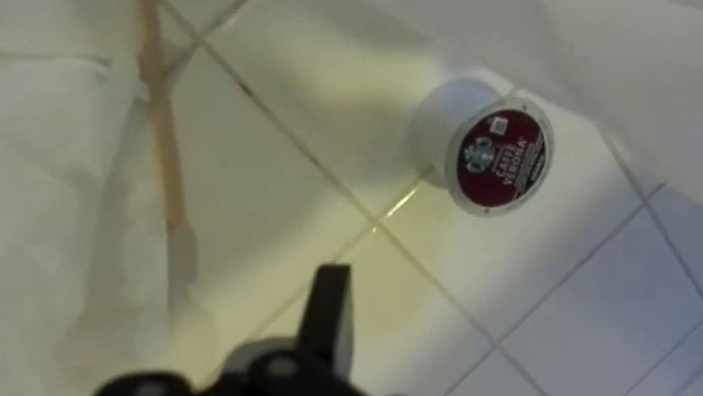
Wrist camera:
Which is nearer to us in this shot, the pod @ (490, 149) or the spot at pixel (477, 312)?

Between the pod @ (490, 149) and the spot at pixel (477, 312), the one closer to the camera is the pod @ (490, 149).

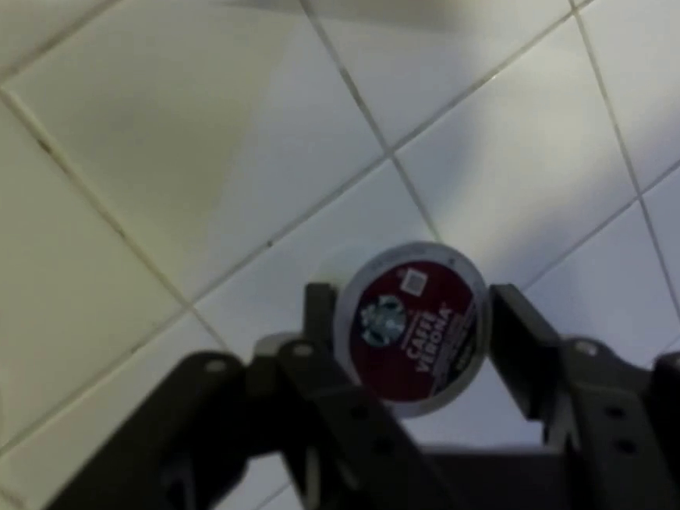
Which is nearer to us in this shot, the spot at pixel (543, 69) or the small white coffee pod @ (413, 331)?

Between the spot at pixel (543, 69) and the small white coffee pod @ (413, 331), the one closer to the camera is the small white coffee pod @ (413, 331).

